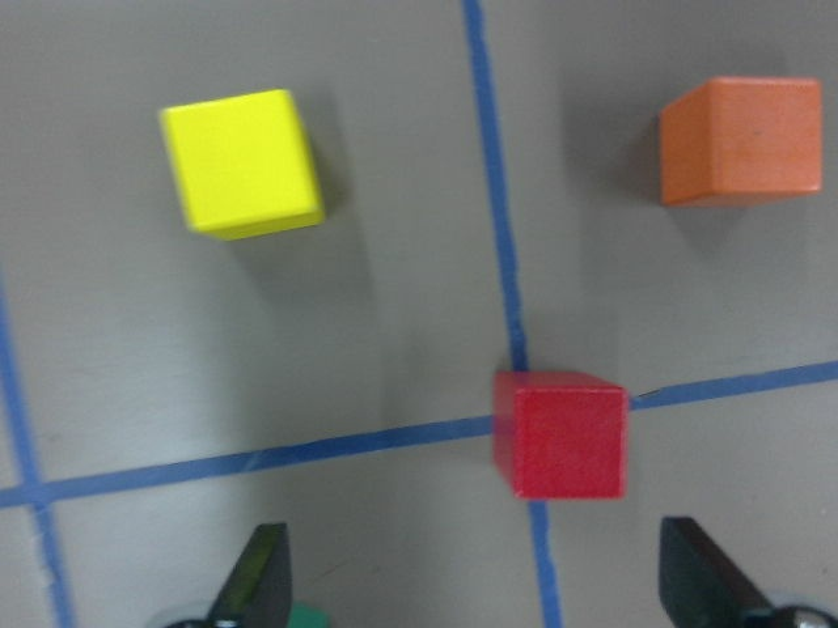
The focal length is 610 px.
Measured along the approach axis, the fingertips are short of the red block seen at column 559, row 421 by 5.1 in.
